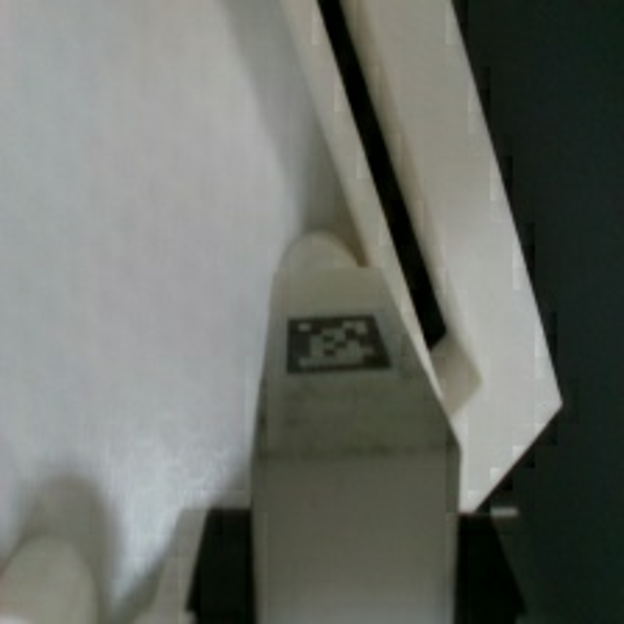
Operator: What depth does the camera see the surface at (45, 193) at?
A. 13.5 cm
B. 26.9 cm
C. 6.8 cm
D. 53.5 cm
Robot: A
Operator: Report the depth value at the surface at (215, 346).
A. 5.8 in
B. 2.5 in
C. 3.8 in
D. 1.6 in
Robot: A
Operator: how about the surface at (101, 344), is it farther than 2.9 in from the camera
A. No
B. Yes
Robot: B
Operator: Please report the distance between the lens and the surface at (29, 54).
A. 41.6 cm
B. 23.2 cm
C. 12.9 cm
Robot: C
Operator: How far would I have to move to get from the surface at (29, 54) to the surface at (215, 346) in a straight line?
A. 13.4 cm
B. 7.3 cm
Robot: B
